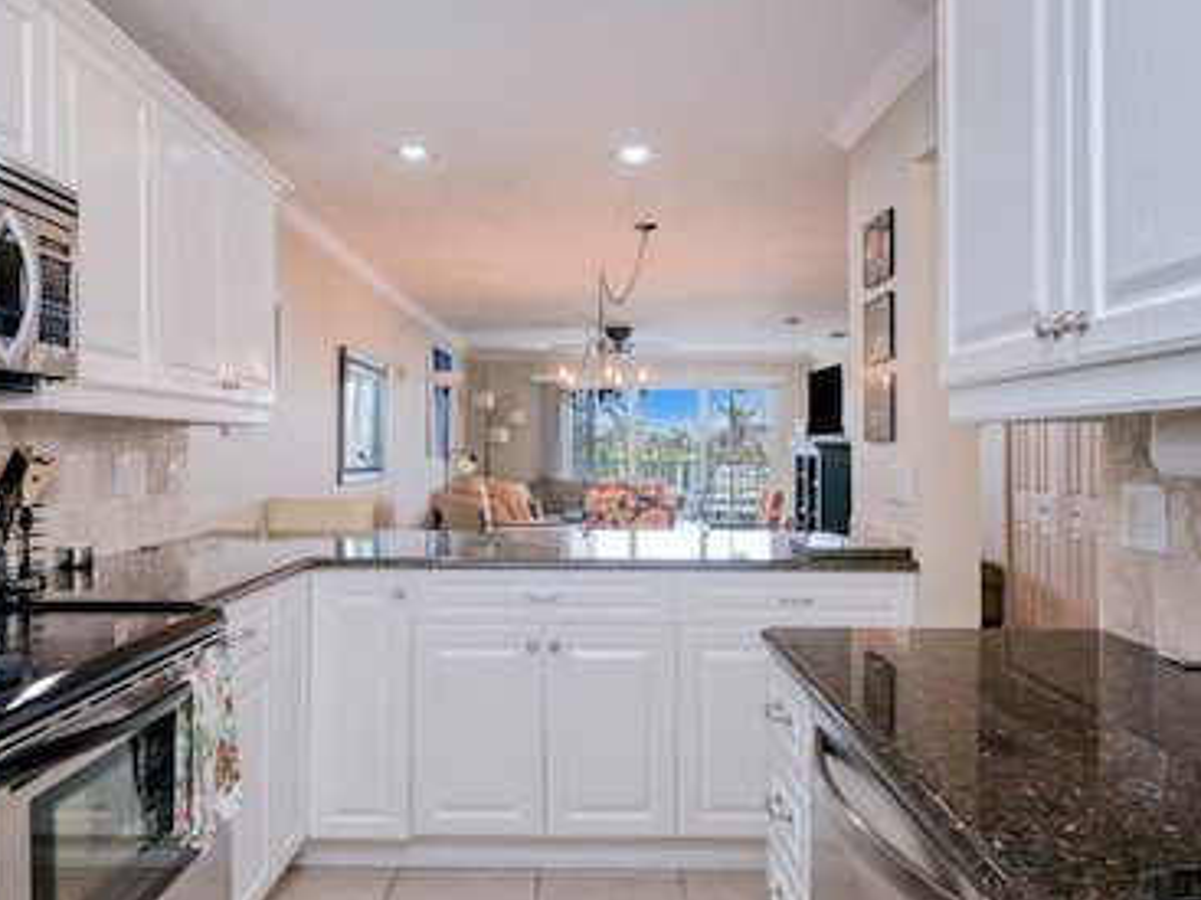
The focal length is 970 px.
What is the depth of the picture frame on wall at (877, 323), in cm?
340.8
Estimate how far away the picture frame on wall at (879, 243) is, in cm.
334.6
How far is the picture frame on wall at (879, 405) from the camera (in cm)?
339.7
